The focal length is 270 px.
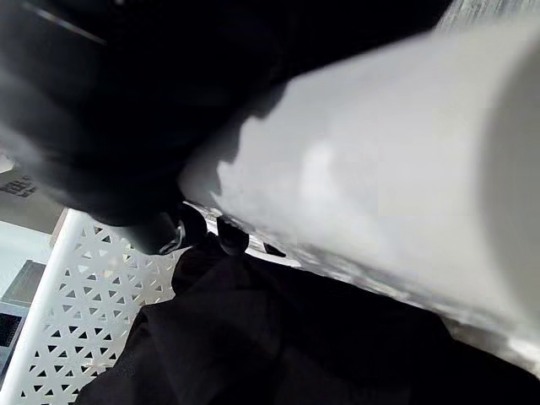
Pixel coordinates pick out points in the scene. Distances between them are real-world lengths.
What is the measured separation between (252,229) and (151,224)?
38 mm

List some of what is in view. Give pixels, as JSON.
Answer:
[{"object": "black cloth", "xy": [278, 338]}]

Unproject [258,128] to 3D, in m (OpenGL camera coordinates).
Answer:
(0.000, 0.020, -0.062)

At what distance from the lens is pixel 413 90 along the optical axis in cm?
4.1

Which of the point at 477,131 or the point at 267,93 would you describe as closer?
the point at 477,131

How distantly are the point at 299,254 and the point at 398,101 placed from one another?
0.145 feet

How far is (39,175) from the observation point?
65mm

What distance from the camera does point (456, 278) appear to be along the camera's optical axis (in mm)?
44

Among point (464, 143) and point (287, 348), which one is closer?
point (464, 143)

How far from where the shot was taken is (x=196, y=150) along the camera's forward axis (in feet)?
0.249

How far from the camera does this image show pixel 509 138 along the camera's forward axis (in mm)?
36

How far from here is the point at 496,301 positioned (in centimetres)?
4.2

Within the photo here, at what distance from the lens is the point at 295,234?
0.066 metres

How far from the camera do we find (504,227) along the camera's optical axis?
3.7 cm

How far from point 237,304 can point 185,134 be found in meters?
0.118

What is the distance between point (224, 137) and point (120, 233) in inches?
2.18

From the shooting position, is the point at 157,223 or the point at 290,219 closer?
the point at 290,219

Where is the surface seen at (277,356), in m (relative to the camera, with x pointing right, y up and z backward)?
(0.010, -0.069, -0.130)
